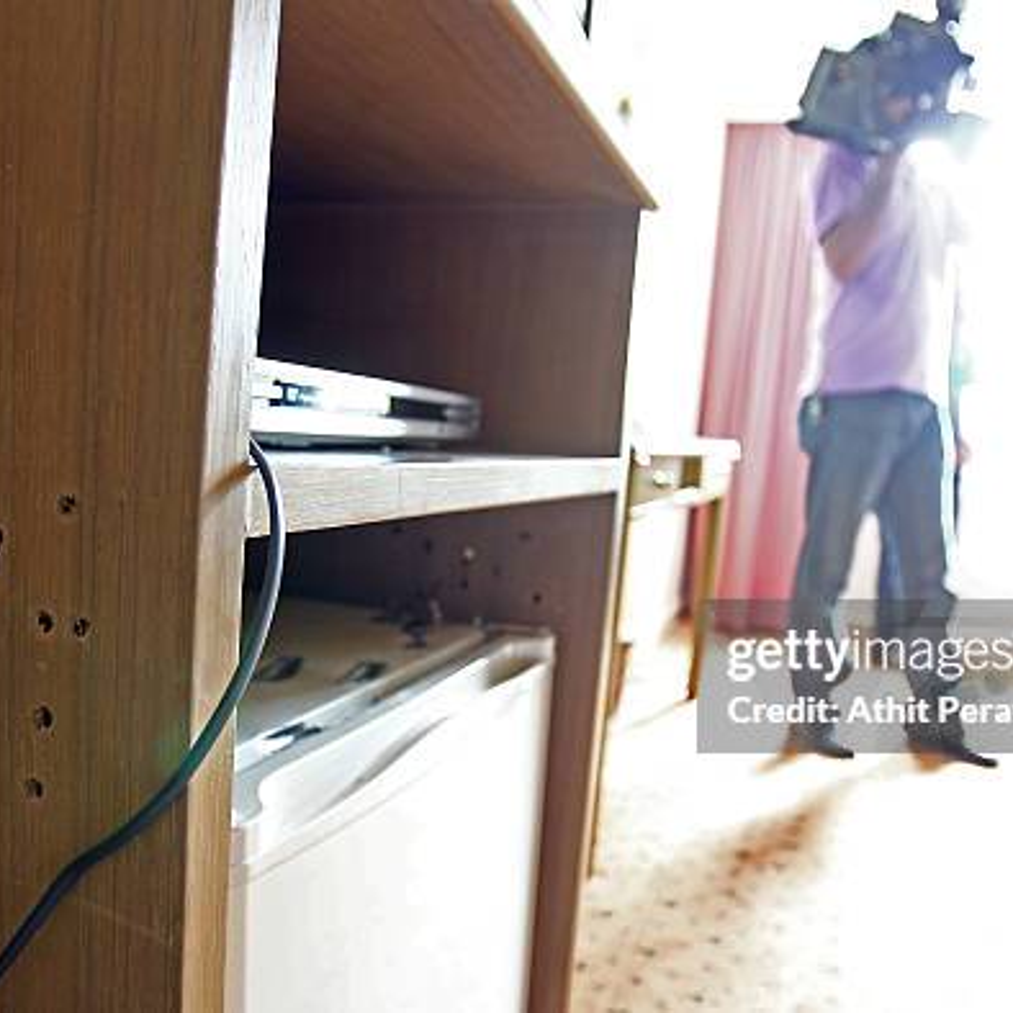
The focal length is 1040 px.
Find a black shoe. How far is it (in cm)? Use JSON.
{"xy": [947, 749], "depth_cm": 284.5}
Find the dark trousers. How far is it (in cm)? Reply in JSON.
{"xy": [883, 487], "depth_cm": 271.6}
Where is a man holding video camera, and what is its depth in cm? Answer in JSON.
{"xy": [880, 412], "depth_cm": 266.0}
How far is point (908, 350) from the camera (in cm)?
263.9
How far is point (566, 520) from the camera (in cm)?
137.7
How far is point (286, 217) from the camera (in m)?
1.437
